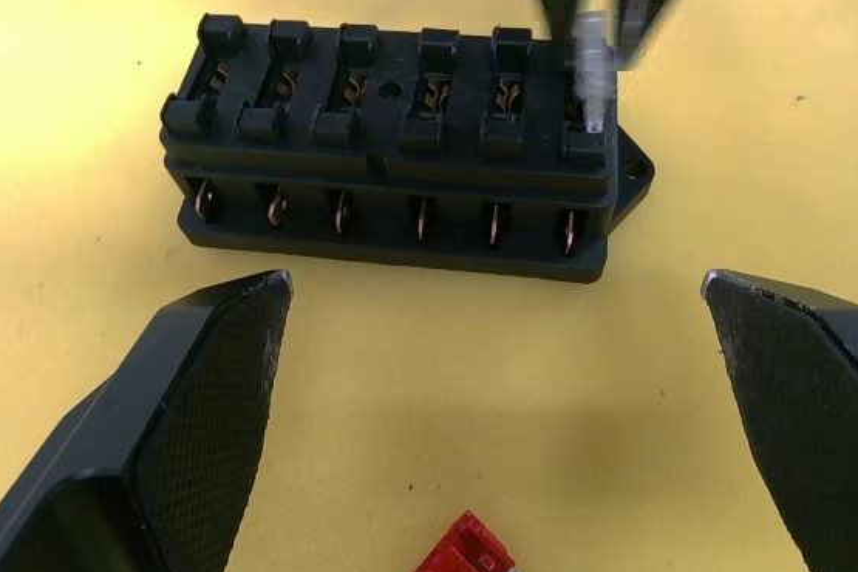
(1) How much distance lies between the red fuse at (x=469, y=568) and the black fuse box at (x=429, y=147), point to point? Measure in centimeters.
Solution: Approximately 8.1 cm.
(2) What is the true length of the black fuse box, not its size in pixels? Measure in centimeters.
Solution: Roughly 11.2 cm at its longest.
(3) I need the width of the black fuse box. Measure in centimeters.
Solution: Looks like 5.3 cm.
